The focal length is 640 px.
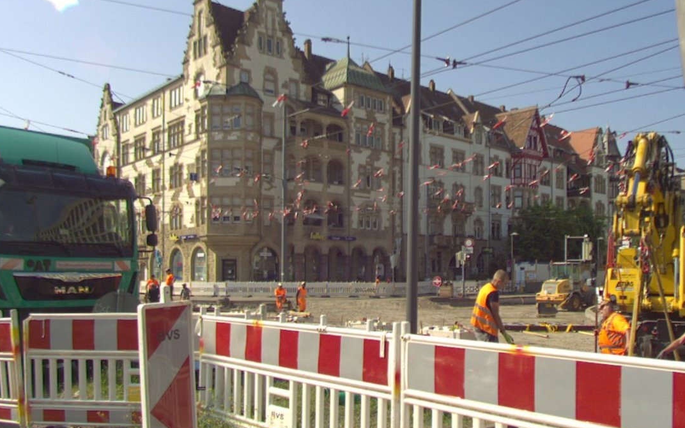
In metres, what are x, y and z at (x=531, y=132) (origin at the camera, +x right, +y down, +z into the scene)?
(22.25, -9.23, 76.37)

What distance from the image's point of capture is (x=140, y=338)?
201 inches

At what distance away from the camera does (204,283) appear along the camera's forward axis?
157 ft

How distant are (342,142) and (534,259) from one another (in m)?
25.2

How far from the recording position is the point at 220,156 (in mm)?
50354

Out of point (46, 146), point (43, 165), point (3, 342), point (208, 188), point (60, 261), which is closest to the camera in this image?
point (3, 342)

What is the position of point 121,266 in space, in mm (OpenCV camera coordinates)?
(-3119, 729, 8937)

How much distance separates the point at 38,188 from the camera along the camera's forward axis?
313 inches

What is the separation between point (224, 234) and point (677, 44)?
48345mm

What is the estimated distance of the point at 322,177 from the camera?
53793mm

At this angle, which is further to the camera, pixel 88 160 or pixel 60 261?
pixel 88 160

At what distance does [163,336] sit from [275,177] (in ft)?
159

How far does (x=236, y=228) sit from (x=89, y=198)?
130 feet

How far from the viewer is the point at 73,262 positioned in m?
8.40

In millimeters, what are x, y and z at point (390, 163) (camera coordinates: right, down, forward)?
(4368, -4451, 59119)

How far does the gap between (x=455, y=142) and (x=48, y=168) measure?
61.7m

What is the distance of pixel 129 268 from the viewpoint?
29.4 feet

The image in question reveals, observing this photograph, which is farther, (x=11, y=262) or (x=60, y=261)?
(x=60, y=261)

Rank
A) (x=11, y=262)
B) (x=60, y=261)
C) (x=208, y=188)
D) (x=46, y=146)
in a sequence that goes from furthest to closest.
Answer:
(x=208, y=188), (x=46, y=146), (x=60, y=261), (x=11, y=262)

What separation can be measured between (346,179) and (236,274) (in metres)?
12.6

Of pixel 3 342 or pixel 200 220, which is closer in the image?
pixel 3 342

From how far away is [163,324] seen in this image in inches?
200

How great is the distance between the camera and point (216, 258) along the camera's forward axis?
50.5 meters
